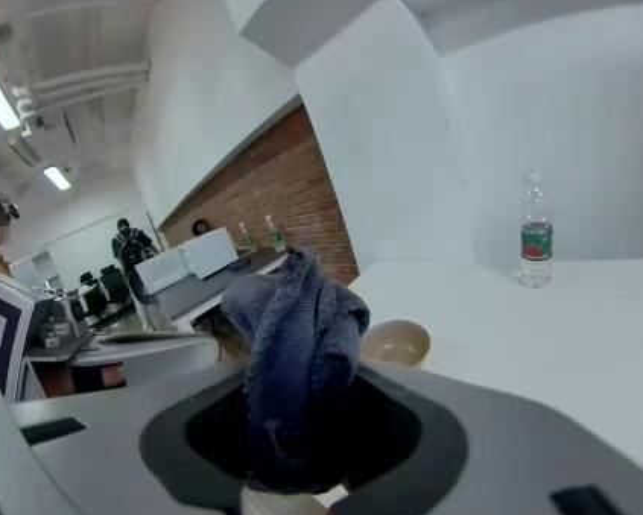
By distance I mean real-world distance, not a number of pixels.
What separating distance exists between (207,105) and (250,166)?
0.452 meters

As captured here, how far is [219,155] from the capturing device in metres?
1.220

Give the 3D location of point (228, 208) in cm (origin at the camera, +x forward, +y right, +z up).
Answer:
(173.2, -74.5, 38.9)

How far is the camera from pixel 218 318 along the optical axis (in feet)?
8.278

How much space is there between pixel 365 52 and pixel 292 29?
229 mm

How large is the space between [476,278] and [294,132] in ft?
3.012

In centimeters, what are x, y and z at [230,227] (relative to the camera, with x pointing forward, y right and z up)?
(185.4, -77.7, 25.5)

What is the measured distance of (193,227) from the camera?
2058 millimetres

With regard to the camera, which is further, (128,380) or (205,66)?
(205,66)

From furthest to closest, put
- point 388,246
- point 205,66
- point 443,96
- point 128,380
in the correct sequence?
1. point 205,66
2. point 388,246
3. point 443,96
4. point 128,380

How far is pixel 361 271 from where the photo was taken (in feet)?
2.747

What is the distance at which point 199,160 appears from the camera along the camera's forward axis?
4.693 feet

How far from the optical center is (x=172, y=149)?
171.4cm

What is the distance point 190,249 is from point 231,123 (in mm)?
780

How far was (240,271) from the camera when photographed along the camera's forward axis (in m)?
1.283

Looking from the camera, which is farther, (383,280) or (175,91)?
(175,91)

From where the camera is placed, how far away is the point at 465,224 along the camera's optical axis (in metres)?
0.515
